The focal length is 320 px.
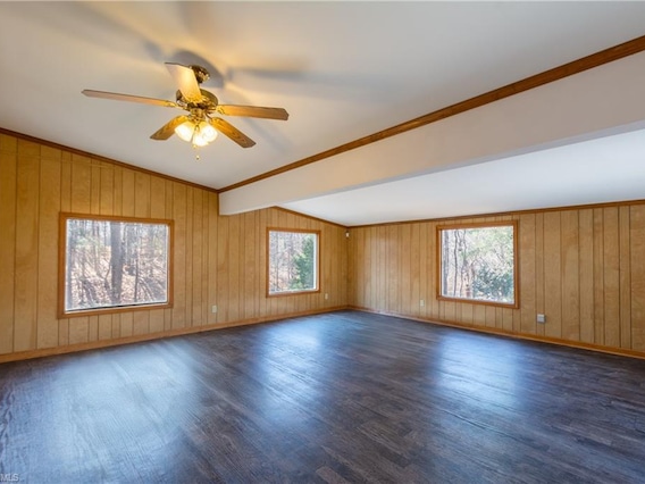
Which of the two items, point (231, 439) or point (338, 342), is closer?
point (231, 439)

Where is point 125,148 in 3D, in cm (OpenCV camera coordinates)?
(-259, -124, 435)

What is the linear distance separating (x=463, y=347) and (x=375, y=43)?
13.9ft

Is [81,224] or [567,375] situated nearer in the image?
[567,375]

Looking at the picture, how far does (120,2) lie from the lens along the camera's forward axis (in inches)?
74.7

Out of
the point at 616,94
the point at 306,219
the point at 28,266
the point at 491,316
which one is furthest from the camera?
the point at 306,219

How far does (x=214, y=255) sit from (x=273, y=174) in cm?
226

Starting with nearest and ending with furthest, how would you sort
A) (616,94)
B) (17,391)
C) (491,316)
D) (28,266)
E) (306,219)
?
(616,94) < (17,391) < (28,266) < (491,316) < (306,219)

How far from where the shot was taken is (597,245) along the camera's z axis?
14.8 feet

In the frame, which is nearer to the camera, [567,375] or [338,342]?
[567,375]

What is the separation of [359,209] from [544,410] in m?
4.36

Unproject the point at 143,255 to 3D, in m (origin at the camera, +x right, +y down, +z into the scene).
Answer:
(-2.85, 0.21, 5.27)

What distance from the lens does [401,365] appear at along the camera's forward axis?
3902mm

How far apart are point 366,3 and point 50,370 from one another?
484 centimetres

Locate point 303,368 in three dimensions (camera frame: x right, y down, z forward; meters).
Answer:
(-0.22, 1.50, 3.83)

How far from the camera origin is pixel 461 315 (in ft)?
19.7

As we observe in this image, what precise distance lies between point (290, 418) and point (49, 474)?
1541mm

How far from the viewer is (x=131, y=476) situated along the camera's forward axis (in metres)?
2.00

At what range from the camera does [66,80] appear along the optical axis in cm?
280

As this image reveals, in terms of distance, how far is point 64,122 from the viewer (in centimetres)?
373

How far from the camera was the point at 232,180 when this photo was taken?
5.28 metres

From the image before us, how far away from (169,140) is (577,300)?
19.9ft

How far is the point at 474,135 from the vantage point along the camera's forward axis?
2.40 metres
